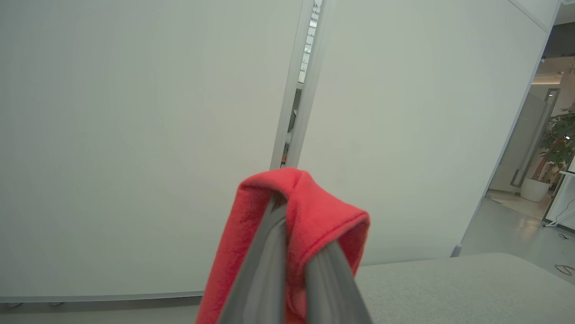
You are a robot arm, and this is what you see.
**Question:** The spot at (156,29) and the spot at (96,297): which is further from the camera?
**Answer:** Between the spot at (156,29) and the spot at (96,297), the more distant from the lens is the spot at (96,297).

**Question:** The spot at (409,110) and the spot at (249,128): which is further from the camera?
**Answer:** Between the spot at (409,110) and the spot at (249,128), the more distant from the lens is the spot at (409,110).

**Question:** The spot at (62,44) and the spot at (450,224): which is further from the camera?
**Answer:** Between the spot at (62,44) and the spot at (450,224), the more distant from the lens is the spot at (450,224).

**Question:** How far is the spot at (274,220) from me, looking through this camera?
**Answer:** The scene depth at the spot at (274,220) is 8.0 cm.

**Question:** how far is the spot at (156,29) from the spot at (96,297) in real life
**Answer:** The spot at (96,297) and the spot at (156,29) sit about 73.7 cm from each other.

